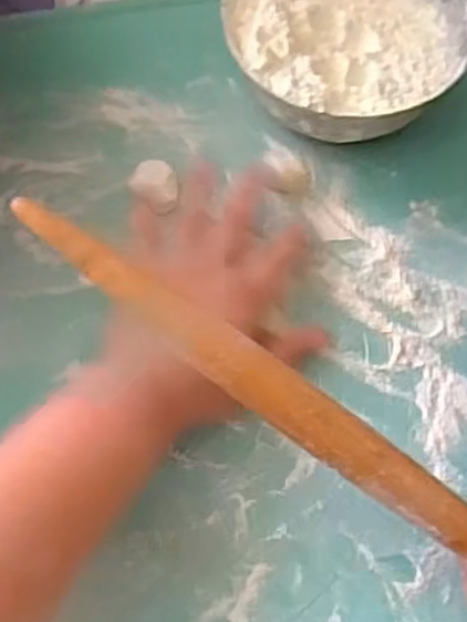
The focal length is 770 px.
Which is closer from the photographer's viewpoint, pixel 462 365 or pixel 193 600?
pixel 193 600

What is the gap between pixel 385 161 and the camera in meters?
0.490

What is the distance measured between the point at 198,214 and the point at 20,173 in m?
0.124

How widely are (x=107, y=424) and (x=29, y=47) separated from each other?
29.9cm

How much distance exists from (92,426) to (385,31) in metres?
0.314

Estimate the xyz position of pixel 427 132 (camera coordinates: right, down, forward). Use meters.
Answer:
(0.122, -0.111, 0.498)

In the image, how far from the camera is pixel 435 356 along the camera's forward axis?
0.439m

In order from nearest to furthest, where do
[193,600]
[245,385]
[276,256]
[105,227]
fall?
[245,385], [193,600], [276,256], [105,227]

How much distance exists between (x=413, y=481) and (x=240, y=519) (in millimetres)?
106

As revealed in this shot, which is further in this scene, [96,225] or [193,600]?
[96,225]

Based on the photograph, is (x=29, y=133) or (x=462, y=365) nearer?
(x=462, y=365)

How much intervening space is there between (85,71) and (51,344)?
0.191 m

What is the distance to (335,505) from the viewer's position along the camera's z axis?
0.405 m

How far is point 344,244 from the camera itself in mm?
467

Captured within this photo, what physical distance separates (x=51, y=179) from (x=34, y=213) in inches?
6.75

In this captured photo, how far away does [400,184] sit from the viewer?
48.5 centimetres

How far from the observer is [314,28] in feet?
1.593

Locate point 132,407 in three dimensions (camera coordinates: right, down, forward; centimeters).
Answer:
(-4.5, 4.4, 34.1)

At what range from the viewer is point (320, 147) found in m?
0.492

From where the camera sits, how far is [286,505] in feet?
1.327

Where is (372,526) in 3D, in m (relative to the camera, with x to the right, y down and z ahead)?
(0.074, 0.114, 0.401)

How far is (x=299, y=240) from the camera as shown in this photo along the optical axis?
1.451 ft

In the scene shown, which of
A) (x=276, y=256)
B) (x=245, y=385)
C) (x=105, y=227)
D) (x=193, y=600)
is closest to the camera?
(x=245, y=385)
